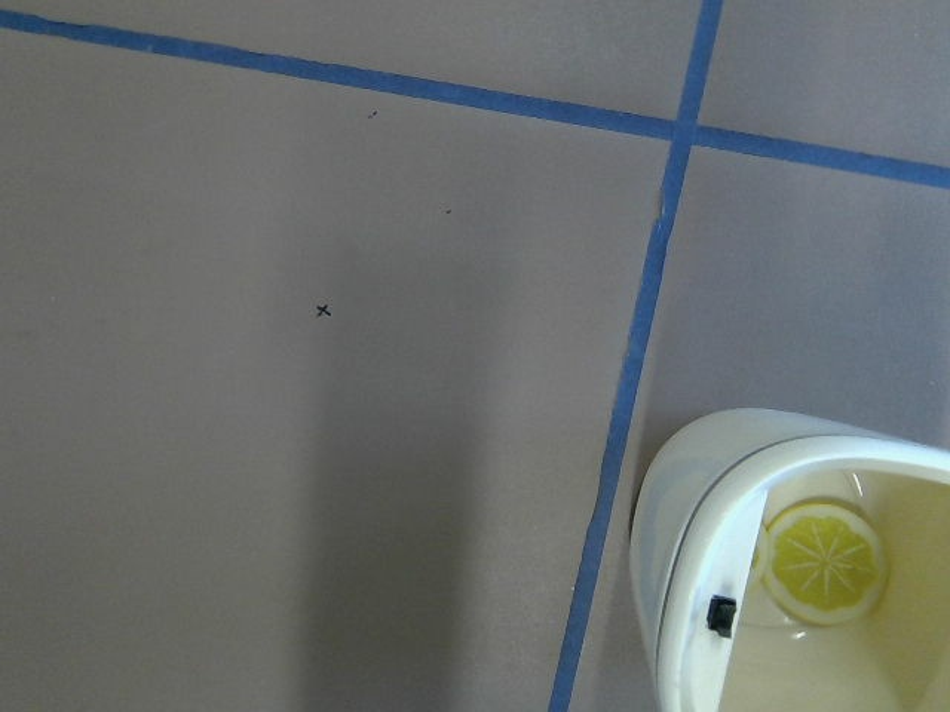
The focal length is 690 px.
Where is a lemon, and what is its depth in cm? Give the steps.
Location: (826, 574)
Edges: (825, 503), (825, 623)
Size in pixels = 623 - 503 = 120 px
Physical size: about 6.1 cm
Depth = focal length * physical size / size in pixels = 690 * 6.1 / 120 = 35.1 cm
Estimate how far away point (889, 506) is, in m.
0.34
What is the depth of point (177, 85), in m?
0.37
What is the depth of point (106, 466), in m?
0.38
